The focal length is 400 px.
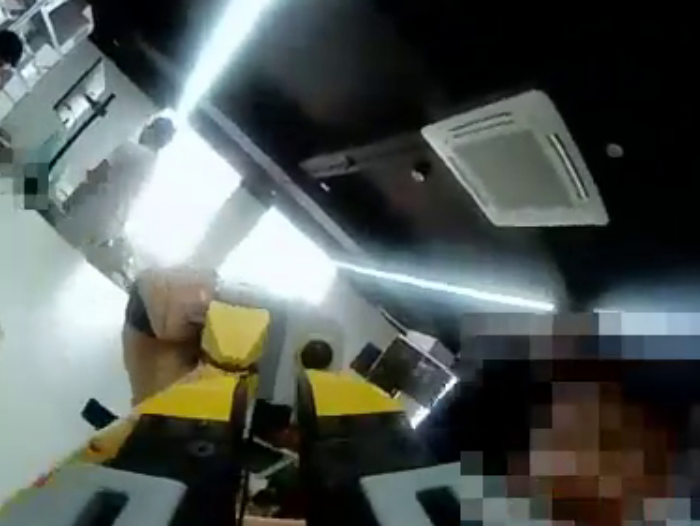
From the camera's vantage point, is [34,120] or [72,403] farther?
[34,120]

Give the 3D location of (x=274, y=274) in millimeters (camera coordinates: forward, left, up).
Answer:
(5341, 1023, -161)

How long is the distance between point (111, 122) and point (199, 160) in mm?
1280

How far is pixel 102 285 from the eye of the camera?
139.5 cm

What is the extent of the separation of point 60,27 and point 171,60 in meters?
1.351

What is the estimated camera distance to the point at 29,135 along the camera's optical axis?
3.267 metres

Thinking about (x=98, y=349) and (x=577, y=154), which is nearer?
(x=98, y=349)

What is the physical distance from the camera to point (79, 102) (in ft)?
5.151

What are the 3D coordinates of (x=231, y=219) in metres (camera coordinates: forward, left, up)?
(5.019, 1.553, 0.547)

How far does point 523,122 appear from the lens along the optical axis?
1670mm

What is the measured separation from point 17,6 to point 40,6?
251 millimetres

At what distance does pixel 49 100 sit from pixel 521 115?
4806mm

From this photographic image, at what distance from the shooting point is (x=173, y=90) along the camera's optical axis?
4.196 m

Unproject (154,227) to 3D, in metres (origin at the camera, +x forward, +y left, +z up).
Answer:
(4.460, 2.396, 0.386)

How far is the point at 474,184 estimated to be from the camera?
229.8cm

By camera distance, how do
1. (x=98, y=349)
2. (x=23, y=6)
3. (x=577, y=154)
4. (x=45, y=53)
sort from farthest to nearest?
1. (x=45, y=53)
2. (x=23, y=6)
3. (x=577, y=154)
4. (x=98, y=349)

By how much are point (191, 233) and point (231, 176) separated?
3.057 ft

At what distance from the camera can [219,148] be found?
189.52 inches

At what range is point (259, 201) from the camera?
17.142 ft

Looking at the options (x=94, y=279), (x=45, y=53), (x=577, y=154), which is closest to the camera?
(x=94, y=279)

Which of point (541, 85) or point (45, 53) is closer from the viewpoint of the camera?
point (541, 85)

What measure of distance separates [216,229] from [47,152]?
3296 mm

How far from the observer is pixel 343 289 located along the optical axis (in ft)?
19.265
